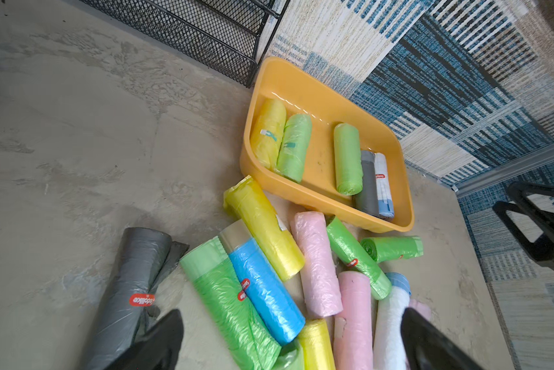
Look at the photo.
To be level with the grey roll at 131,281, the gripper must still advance 83mm.
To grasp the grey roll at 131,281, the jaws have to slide left.
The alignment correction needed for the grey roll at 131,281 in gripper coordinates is 147mm to the left and 71mm down.
